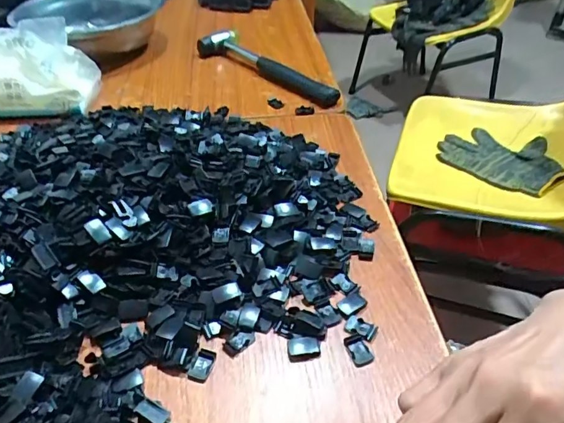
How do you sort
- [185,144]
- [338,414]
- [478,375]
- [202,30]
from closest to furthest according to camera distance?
[478,375], [338,414], [185,144], [202,30]

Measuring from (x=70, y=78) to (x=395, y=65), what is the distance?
2199 millimetres

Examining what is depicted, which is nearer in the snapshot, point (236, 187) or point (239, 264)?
point (239, 264)

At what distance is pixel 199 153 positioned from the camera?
0.415 metres

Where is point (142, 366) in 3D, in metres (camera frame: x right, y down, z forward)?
(-0.088, 0.098, 0.293)

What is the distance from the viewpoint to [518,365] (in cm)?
20.4

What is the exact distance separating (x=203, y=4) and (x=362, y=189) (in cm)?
52.9

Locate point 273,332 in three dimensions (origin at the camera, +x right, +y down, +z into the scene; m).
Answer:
(-0.005, 0.080, 0.310)

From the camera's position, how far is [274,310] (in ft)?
1.035

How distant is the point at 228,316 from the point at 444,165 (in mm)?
621

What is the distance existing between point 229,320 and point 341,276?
88mm

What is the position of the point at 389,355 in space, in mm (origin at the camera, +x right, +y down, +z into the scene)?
(67, 91, 298)

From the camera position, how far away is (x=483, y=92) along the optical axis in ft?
6.826

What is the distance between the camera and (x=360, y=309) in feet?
1.065

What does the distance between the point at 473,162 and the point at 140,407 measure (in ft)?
2.400

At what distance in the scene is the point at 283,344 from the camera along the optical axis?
1.001ft

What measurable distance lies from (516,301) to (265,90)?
1.704 ft

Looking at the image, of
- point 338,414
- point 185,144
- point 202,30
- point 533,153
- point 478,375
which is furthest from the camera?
point 533,153

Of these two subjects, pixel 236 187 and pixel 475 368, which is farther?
pixel 236 187

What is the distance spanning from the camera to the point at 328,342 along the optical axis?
30.6 centimetres

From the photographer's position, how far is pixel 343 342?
1.001 feet

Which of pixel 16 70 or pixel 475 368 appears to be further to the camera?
pixel 16 70

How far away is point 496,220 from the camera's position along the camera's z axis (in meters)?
0.689
